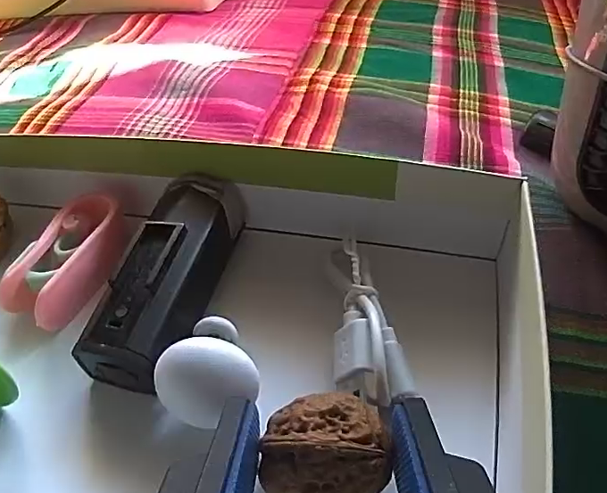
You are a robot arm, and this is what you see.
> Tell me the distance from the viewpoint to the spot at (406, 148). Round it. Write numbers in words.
twenty-two centimetres
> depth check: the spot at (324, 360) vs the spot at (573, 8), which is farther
the spot at (573, 8)
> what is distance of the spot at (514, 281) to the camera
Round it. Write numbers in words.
fourteen centimetres
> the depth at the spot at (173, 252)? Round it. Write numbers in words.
fifteen centimetres
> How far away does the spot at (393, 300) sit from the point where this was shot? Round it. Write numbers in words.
sixteen centimetres
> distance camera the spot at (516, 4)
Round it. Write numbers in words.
thirty-four centimetres
